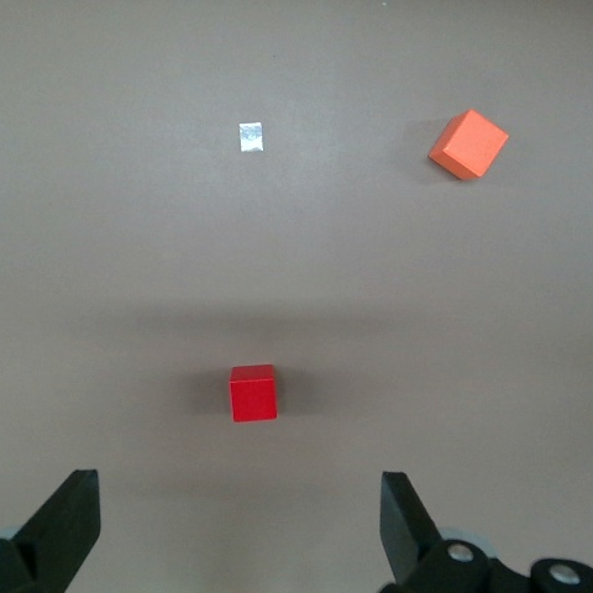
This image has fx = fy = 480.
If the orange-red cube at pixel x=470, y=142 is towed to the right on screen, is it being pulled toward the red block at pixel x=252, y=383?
No.
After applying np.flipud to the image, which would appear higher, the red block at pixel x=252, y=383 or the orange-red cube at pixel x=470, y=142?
The red block.
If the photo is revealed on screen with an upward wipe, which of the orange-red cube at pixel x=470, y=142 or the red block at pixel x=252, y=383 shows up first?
The red block.
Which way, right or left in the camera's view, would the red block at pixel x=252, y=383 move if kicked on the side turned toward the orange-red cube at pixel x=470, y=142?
Left.
